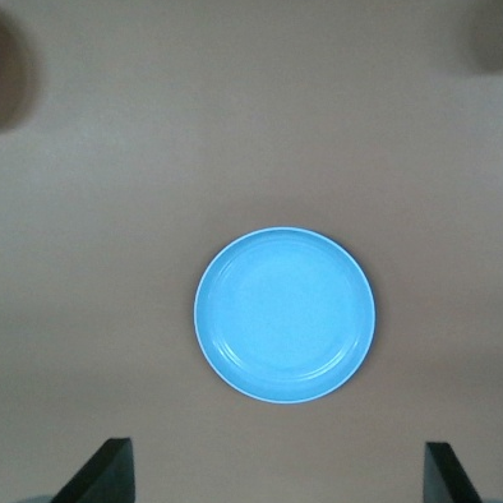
1. Q: how far are the fingertips from the blue plate seen at (285, 307)?
roughly 401 millimetres
